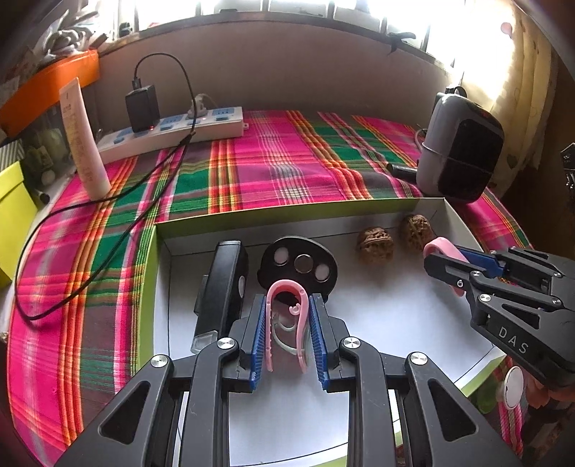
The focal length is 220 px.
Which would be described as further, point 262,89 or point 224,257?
point 262,89

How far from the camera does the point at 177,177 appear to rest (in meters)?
0.21

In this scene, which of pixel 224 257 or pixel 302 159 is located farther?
pixel 302 159

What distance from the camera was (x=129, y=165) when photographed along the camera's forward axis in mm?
231

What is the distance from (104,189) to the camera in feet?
0.60

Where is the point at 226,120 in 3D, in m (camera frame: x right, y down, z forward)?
(-0.082, -0.168, 0.259)

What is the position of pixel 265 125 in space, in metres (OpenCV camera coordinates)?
(-0.034, -0.185, 0.310)

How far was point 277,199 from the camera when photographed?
0.19 meters

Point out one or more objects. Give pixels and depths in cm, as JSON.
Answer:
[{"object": "white tray", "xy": [449, 334], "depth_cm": 12.2}, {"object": "black disc", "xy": [298, 264], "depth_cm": 12.6}, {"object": "pink-and-green looped clip", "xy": [285, 316], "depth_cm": 11.7}]

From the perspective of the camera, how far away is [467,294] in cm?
10.3

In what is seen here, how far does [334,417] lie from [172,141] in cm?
33.7

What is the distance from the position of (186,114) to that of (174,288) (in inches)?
11.39

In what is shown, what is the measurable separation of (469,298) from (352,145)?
10.36 inches

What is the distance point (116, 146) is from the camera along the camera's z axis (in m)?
0.23

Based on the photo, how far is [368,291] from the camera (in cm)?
14.2

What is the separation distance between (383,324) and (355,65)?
1.691ft

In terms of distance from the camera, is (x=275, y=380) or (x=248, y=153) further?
(x=248, y=153)

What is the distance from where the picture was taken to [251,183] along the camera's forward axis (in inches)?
8.08
